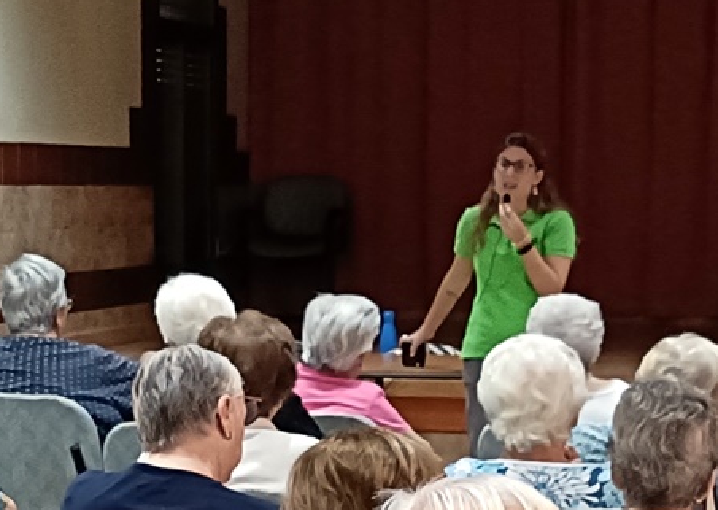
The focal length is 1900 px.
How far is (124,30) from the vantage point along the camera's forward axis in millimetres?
9952

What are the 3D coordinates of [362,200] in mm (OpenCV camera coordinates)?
(23, -333, 11837)

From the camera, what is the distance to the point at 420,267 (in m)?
11.7

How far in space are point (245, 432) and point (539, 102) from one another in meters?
8.11

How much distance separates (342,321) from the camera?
15.6 feet

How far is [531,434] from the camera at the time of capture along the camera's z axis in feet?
12.3

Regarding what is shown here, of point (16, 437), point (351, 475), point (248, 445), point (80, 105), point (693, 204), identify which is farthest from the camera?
point (693, 204)

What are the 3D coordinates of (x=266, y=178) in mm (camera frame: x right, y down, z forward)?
(-576, -472, 11805)

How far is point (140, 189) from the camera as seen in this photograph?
33.7 ft

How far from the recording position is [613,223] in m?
11.6

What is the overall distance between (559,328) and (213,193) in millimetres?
6367

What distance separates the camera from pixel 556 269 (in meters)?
6.46

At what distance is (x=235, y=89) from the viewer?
463 inches

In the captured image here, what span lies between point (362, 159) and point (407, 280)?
2.60 feet

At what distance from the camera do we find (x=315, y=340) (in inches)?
190

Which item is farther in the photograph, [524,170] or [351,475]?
[524,170]

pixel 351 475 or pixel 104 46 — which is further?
pixel 104 46

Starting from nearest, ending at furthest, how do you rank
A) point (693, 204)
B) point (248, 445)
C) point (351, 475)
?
point (351, 475), point (248, 445), point (693, 204)

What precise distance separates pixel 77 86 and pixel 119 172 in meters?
0.72

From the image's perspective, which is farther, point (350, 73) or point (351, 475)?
point (350, 73)

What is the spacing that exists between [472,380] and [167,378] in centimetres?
336

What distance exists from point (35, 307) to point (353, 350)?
38.5 inches

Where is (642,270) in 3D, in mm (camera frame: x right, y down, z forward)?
(1696, 99, 11586)
